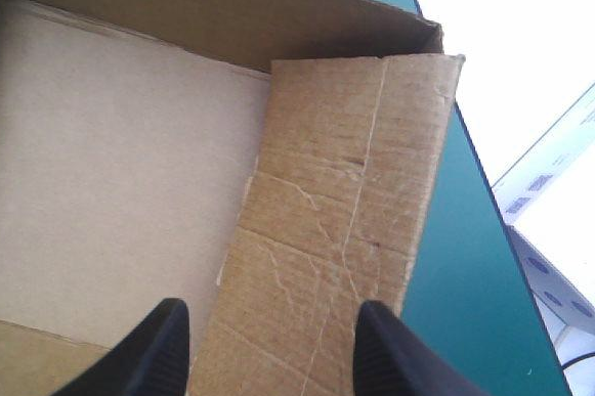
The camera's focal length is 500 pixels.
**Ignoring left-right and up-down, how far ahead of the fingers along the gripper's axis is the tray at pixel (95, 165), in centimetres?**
17.7 cm

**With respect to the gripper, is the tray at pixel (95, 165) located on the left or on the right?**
left

